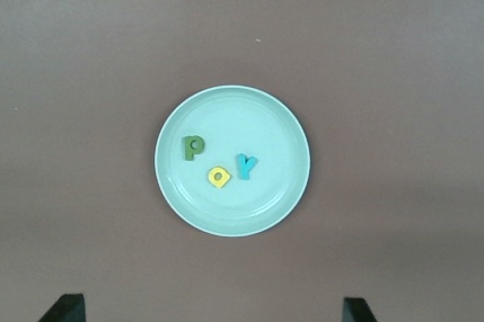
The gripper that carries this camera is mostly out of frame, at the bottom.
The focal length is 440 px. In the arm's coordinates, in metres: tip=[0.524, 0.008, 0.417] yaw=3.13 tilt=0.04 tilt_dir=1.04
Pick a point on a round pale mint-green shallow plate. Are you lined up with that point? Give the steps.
Round pale mint-green shallow plate: pixel (237, 121)
Where the gripper would land: (241, 145)
Gap right in the picture ≈ -0.004 m
Gap up in the picture ≈ 0.033 m
Picture right, in the arm's axes = (cos(yaw), sin(yaw)) = (cos(3.13), sin(3.13)) = (-1.000, 0.012)
Picture up, in the arm's axes = (-sin(yaw), cos(yaw)) = (-0.012, -1.000)
Move = gap right · picture right + gap up · picture up = -0.004 · (-1.000, 0.012) + 0.033 · (-0.012, -1.000) = (0.004, -0.033) m
New position = tip + move = (0.524, 0.008) + (0.004, -0.033) = (0.528, -0.025) m
Distance to move = √(0.004² + (-0.033)²) = 0.033 m
Lined up (within 0.02 m)? 0.033 ≥ 0.02, so no
